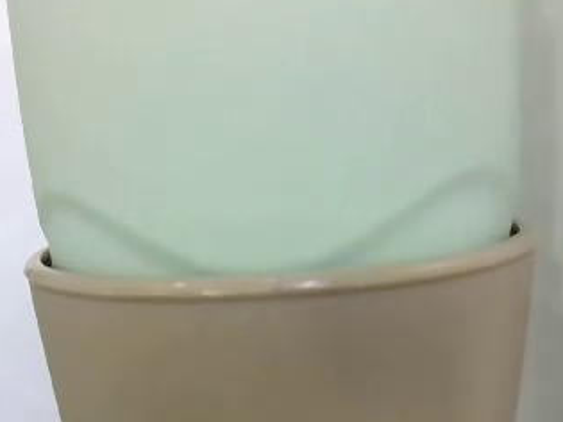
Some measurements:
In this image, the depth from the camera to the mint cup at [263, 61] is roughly 6 centimeters.
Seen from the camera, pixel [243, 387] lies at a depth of 6 centimeters.
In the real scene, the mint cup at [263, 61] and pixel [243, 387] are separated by 3 centimeters, point to point.
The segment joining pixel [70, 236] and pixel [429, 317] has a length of 4 centimeters.
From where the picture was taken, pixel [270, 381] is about 6 centimeters away.
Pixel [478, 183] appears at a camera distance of 7 centimeters.
